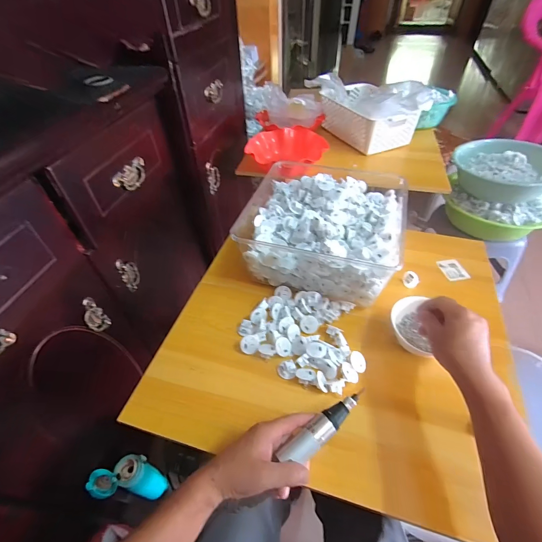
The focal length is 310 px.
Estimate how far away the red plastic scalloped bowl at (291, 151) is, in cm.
89.9
